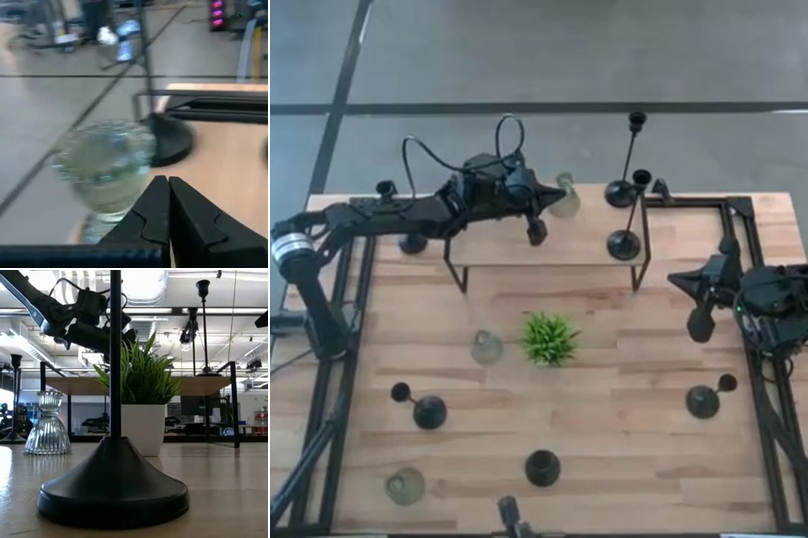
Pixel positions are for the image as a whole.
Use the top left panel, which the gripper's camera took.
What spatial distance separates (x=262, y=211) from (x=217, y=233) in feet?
0.459

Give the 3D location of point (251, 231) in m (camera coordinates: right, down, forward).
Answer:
(0.027, 0.023, 0.063)

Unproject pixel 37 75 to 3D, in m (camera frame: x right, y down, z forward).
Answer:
(-1.168, -0.714, 3.397)

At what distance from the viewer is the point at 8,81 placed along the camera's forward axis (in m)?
3.328

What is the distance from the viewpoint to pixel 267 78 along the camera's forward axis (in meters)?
2.471

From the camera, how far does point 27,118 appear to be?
2502mm

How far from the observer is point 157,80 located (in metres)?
2.841

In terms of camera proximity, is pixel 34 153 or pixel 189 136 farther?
pixel 34 153

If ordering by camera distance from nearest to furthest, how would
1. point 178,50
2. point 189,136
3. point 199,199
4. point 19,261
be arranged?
point 19,261, point 199,199, point 189,136, point 178,50

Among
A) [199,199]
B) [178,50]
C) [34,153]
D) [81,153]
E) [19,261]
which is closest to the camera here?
[19,261]

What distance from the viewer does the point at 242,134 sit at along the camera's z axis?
0.825 ft

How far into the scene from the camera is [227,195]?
198 mm

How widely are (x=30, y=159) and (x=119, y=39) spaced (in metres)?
1.830

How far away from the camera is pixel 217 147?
244 millimetres

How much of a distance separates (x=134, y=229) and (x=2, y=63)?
437.9cm

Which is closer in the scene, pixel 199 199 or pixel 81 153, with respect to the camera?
pixel 199 199

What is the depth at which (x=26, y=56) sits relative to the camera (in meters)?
4.100

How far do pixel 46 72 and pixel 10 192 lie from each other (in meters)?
2.044

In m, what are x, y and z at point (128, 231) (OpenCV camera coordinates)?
(-0.001, 0.023, 0.064)

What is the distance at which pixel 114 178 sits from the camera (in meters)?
0.114

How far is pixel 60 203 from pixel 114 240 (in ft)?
5.335

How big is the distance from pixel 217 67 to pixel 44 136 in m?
1.868
